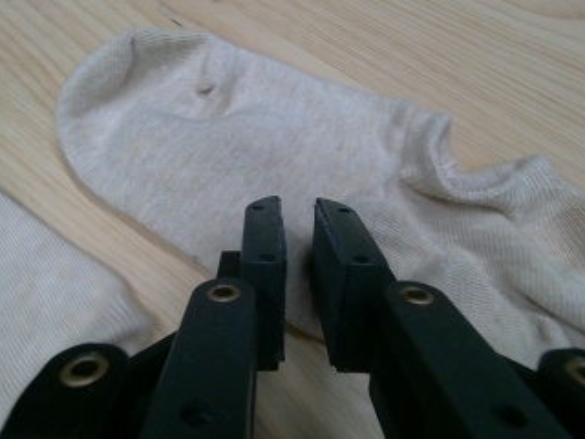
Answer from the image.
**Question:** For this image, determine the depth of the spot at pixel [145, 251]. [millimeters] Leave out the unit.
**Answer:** 107

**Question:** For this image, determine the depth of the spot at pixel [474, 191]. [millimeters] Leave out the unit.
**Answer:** 108

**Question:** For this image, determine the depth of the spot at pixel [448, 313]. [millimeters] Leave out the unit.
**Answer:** 67

